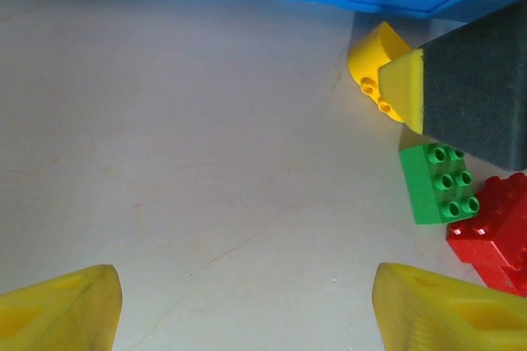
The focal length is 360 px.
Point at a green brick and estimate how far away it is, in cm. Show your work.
Pixel: (438, 179)
Opposite edges: (430, 144), (449, 222)
Apparent size = sqrt((449 - 430)^2 + (222 - 144)^2) = 80 px
Real size ≈ 4.6 cm
Distance from the camera = focal length * real size / apparent size = 360 * 4.6 / 80 = 20.7 cm
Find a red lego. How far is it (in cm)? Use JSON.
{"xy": [491, 238], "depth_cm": 20.1}
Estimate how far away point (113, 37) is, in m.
0.184
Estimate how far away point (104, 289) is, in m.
0.085
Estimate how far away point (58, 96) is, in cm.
16.9
